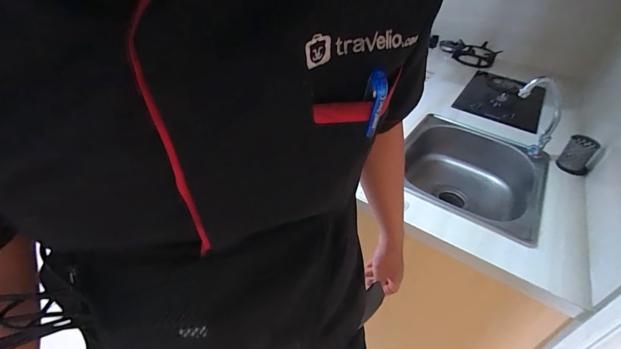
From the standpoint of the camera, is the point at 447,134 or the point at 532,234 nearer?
the point at 532,234

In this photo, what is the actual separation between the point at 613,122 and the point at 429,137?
501 mm

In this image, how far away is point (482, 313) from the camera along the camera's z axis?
848mm

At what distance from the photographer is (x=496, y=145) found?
1099 mm

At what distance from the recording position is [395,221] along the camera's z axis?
0.557 m

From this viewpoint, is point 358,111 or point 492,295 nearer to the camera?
point 358,111

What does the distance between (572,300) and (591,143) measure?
1.933ft

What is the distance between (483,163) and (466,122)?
0.152 meters

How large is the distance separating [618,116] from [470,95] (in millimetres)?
563

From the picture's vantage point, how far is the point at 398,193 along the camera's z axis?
535 mm

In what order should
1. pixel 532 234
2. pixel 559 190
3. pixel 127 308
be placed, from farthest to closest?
pixel 559 190 > pixel 532 234 > pixel 127 308

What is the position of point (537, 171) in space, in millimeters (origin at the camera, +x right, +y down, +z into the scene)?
(690, -11, 1002)

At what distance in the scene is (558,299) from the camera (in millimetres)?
642

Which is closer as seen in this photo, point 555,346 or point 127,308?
point 127,308

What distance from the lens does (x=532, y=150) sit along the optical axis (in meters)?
1.020

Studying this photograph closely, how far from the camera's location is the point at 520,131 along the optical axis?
1038mm

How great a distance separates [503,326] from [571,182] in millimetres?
452

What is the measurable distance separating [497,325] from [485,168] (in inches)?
19.89

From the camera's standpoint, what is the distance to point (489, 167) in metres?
1.106

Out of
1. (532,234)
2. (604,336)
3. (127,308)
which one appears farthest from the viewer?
(532,234)

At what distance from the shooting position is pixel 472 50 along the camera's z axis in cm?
165.9

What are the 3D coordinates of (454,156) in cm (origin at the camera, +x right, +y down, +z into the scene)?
(51.0, -6.5, 116.8)

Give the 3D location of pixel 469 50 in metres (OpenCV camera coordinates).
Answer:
(0.809, -0.630, 1.673)
